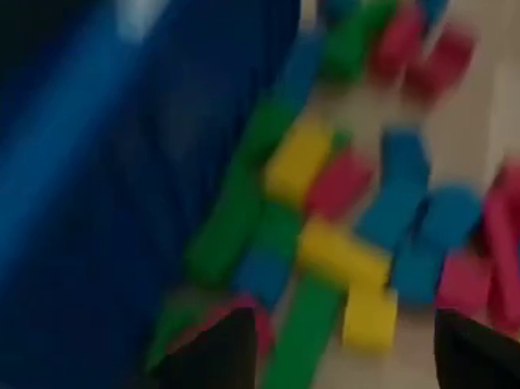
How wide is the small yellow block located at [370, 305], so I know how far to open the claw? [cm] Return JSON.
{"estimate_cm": 3.0}
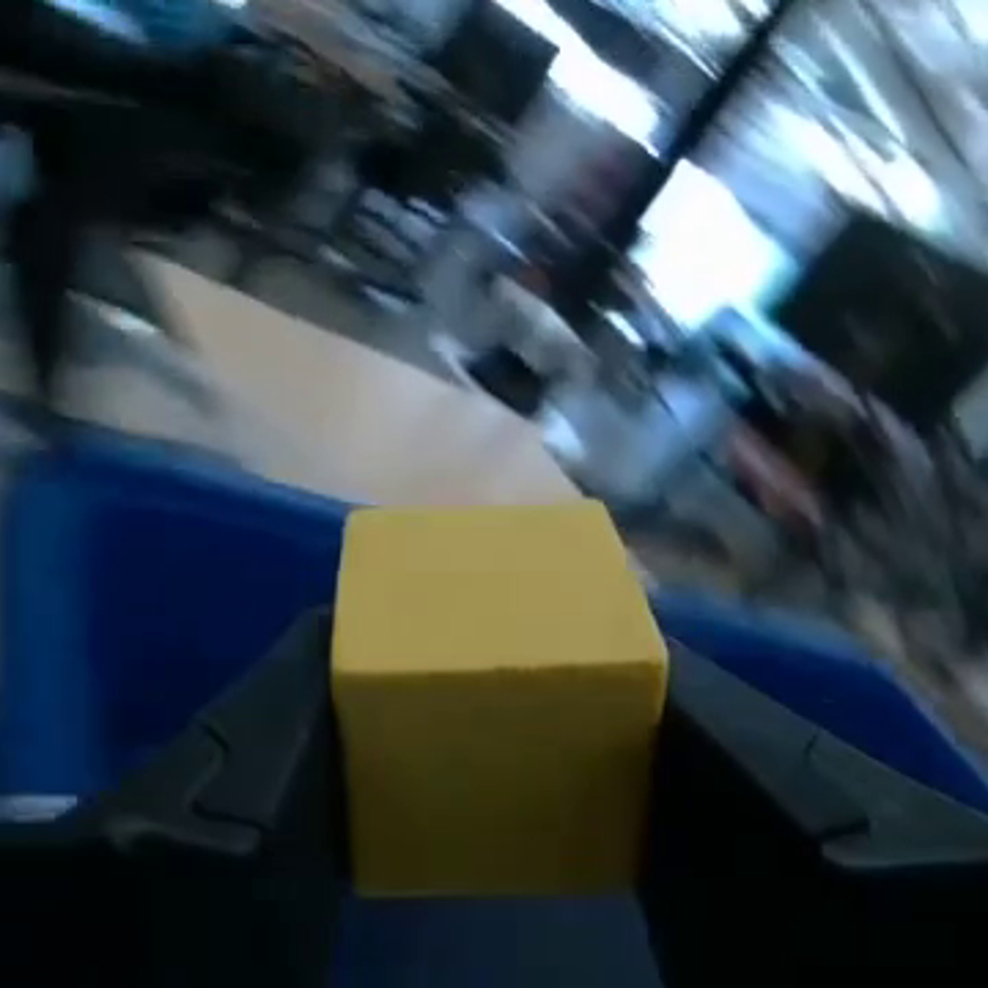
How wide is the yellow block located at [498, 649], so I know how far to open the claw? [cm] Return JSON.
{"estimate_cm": 3.0}
